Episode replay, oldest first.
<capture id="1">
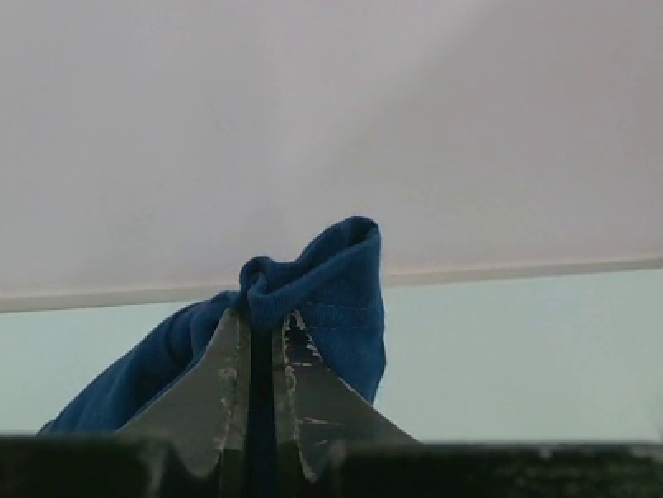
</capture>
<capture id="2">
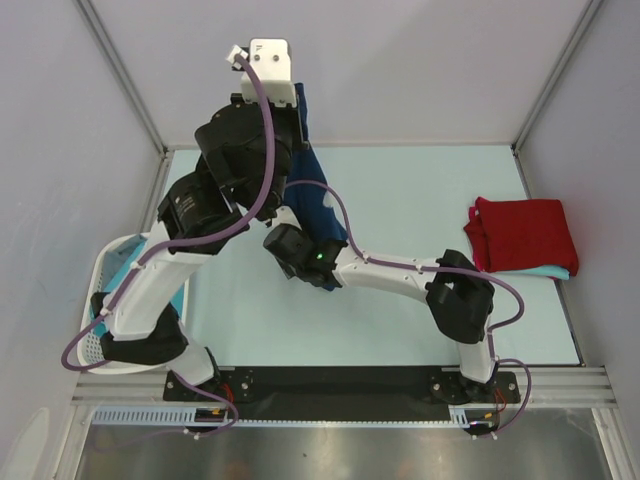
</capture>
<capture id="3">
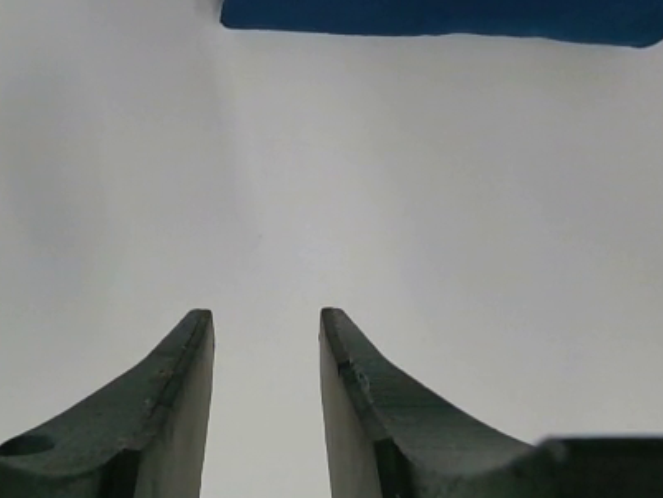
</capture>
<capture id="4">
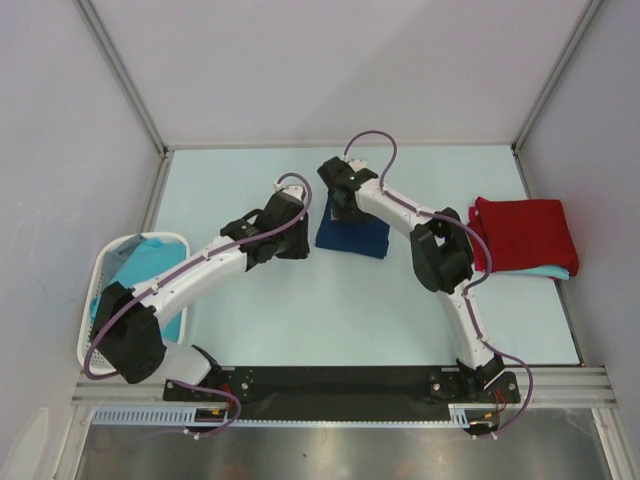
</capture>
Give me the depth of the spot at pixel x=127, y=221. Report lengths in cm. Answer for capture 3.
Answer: approximately 25.5 centimetres
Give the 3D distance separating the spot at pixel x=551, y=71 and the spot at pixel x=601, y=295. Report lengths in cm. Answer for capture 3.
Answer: approximately 11.4 centimetres
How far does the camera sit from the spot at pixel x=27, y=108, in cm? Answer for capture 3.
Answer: approximately 23.6 centimetres
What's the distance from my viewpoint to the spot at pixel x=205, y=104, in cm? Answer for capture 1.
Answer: approximately 66.6 centimetres
